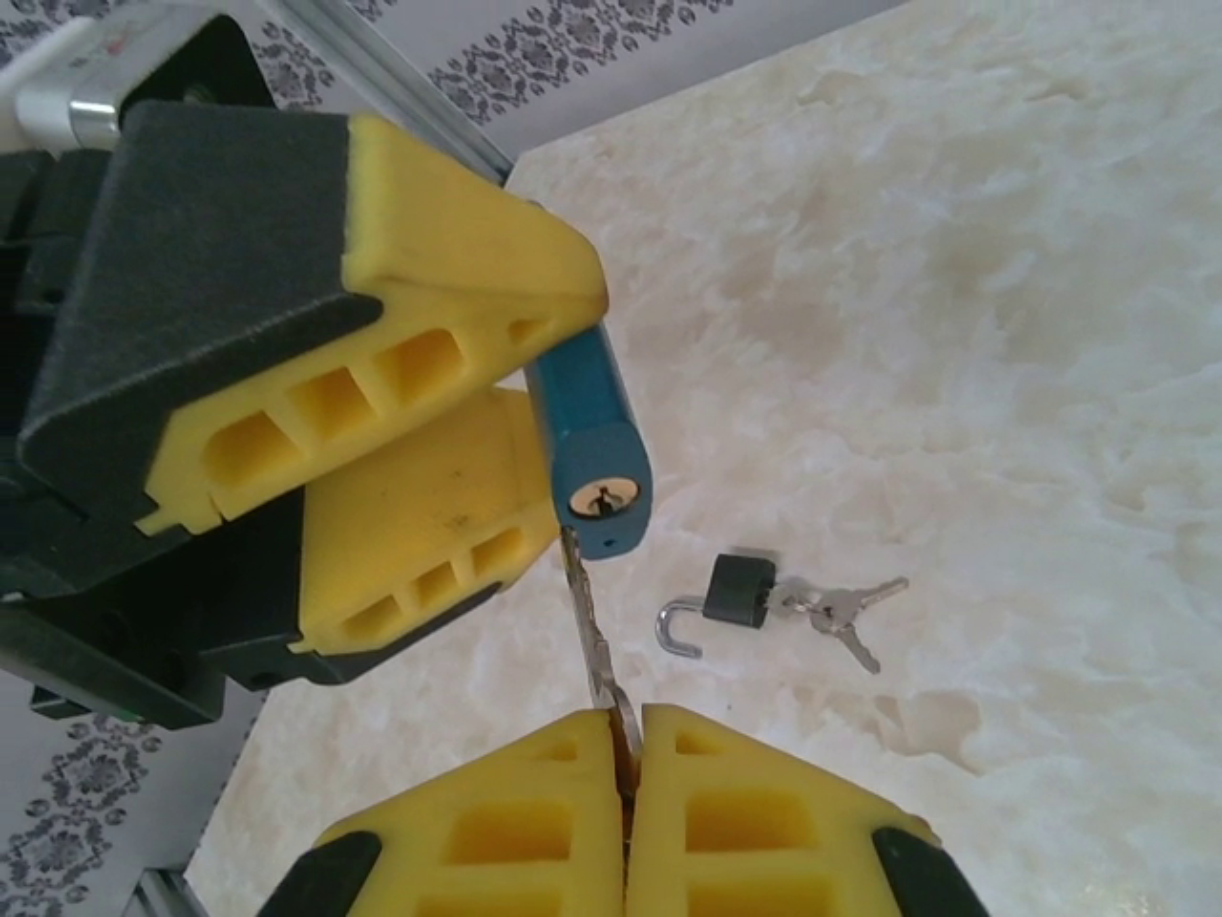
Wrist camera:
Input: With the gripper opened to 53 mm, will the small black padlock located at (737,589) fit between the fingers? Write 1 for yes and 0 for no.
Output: 1
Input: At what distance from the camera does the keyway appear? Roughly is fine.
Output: 115 mm
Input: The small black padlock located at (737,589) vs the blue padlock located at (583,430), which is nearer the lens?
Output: The blue padlock
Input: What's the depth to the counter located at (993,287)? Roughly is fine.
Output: 344 mm
